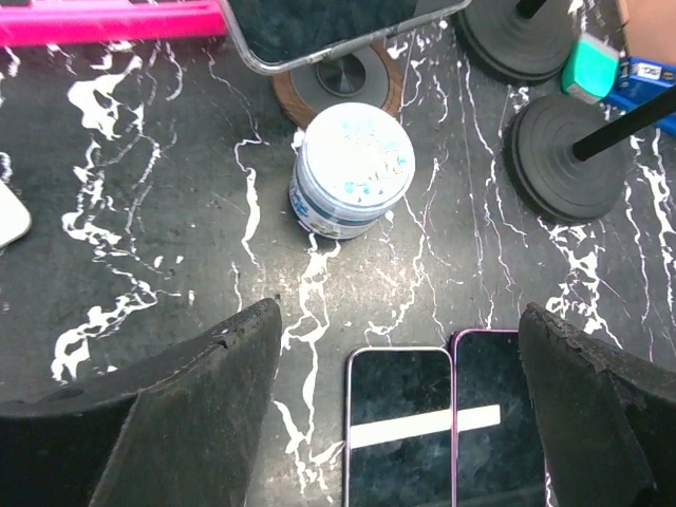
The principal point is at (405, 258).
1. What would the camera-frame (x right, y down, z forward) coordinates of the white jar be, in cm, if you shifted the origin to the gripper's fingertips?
(-2.7, -6.0, 9.8)
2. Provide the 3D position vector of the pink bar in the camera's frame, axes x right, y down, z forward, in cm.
(-18.7, -13.9, 26.9)
